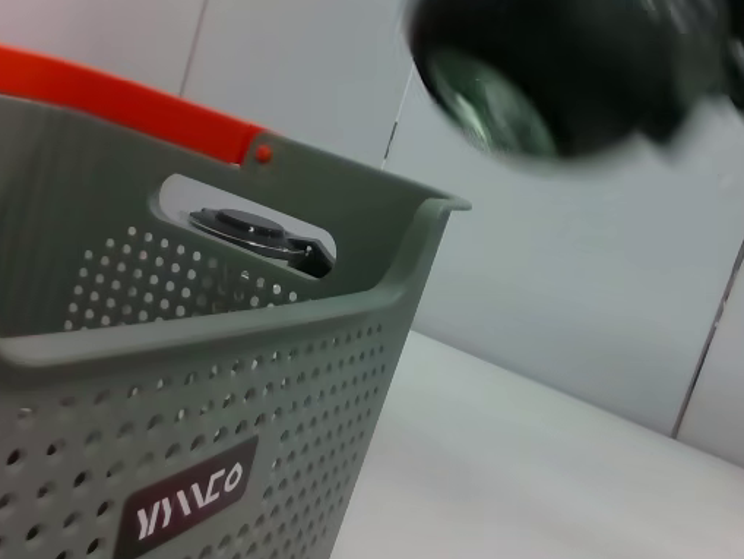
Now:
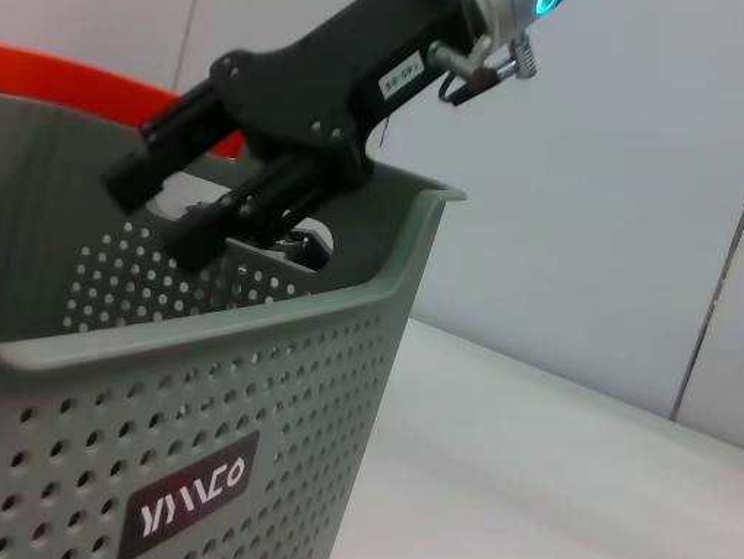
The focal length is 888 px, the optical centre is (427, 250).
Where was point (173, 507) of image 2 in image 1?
[169, 510]
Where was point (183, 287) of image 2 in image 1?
[185, 293]
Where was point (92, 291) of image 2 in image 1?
[94, 295]
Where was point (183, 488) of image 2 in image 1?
[180, 491]
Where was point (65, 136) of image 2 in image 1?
[71, 140]
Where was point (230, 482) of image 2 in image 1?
[227, 487]
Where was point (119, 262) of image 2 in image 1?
[121, 266]
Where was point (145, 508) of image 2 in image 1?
[141, 511]
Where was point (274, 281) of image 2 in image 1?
[276, 288]
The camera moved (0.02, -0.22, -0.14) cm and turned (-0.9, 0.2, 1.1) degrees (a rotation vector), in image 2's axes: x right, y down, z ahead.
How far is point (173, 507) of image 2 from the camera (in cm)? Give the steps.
Match in image 1: (169, 510)
Lens distortion: small
Without the rotation = (169, 510) rotated by (0.9, -0.2, -1.1) degrees = (172, 500)
Parallax in y = 500 - 507 = -7 px, too small to triangulate
Estimated depth ≈ 24.4 cm
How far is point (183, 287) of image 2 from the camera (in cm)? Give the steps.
Match in image 1: (185, 293)
Lens distortion: small
Without the rotation = (185, 293) rotated by (0.9, -0.2, -1.1) degrees = (183, 284)
Parallax in y = 284 - 287 = -3 px, too small to triangulate
Estimated depth ≈ 46.5 cm
